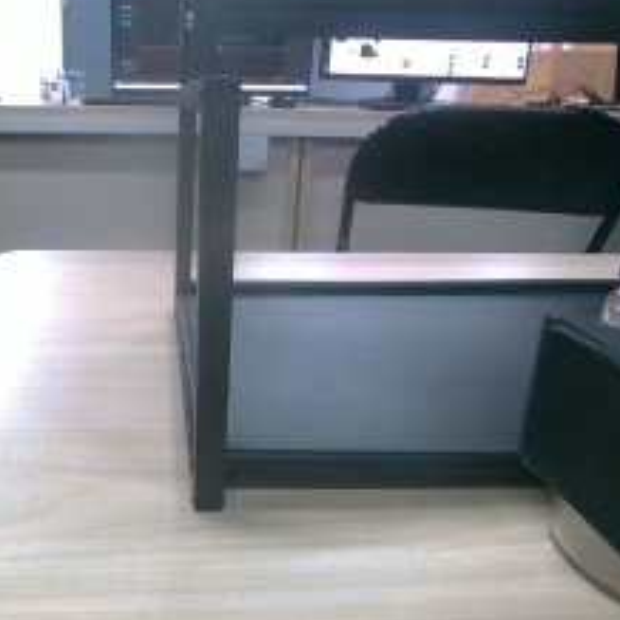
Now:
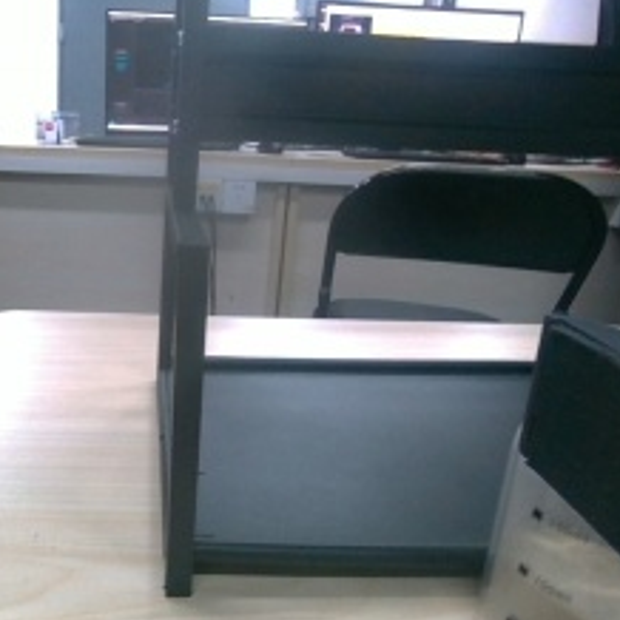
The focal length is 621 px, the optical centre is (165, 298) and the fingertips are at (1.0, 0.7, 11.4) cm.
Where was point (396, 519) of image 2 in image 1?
[449, 427]
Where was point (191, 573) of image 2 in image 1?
[223, 486]
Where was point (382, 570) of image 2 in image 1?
[436, 480]
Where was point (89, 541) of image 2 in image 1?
[107, 458]
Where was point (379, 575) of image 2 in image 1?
[434, 486]
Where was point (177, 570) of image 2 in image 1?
[207, 483]
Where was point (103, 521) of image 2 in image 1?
[122, 439]
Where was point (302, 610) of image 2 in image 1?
[350, 521]
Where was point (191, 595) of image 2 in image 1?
[224, 509]
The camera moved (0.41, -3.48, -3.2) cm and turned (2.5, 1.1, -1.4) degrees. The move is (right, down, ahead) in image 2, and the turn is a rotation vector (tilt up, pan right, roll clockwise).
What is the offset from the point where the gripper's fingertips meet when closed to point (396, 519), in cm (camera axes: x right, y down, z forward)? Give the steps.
In image 1: (449, 427)
Lens distortion: small
With the camera's turn undone = (449, 427) rotated by (-2.5, -1.1, 1.4) degrees = (434, 461)
Parallax in y = 461 - 519 = -58 px
Pixels from centre = 461 - 298 = 163 px
Depth = (focal length * move down - pixels from centre * move ahead) / parallax = (621 * (-3.48) - 163 * (-3.2)) / (-58) = (-2161.08 - (-521.6)) / (-58) = -1639.48 / (-58) = 28.3 cm
Right of the camera = (x - centre x) * depth / focal length = (396 - 165) * 28.3 / 621 = 10.5 cm
Down from the camera = (y - centre y) * depth / focal length = (519 - 298) * 28.3 / 621 = 10.1 cm
Offset = (right, down, depth) - fingertips = (10.5, 10.1, 28.3) - (1.0, 0.7, 11.4) = (9.5, 9.4, 16.9) cm
Would closing now pinch that exact spot? no
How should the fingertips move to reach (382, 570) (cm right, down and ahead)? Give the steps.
In image 1: (436, 480)
Lens distortion: small
With the camera's turn undone = (436, 480) rotated by (-2.5, -1.1, 1.4) degrees = (421, 515)
Parallax in y = 515 - 570 = -55 px
Pixels from centre = 515 - 298 = 217 px
Depth = (focal length * move down - pixels from centre * move ahead) / parallax = (621 * (-3.48) - 217 * (-3.2)) / (-55) = (-2161.08 - (-694.4)) / (-55) = -1466.68 / (-55) = 26.7 cm
Right of the camera = (x - centre x) * depth / focal length = (382 - 165) * 26.7 / 621 = 9.3 cm
Down from the camera = (y - centre y) * depth / focal length = (570 - 298) * 26.7 / 621 = 11.7 cm
Offset = (right, down, depth) - fingertips = (9.3, 11.7, 26.7) - (1.0, 0.7, 11.4) = (8.3, 11.0, 15.3) cm
Would closing now pinch that exact spot? no
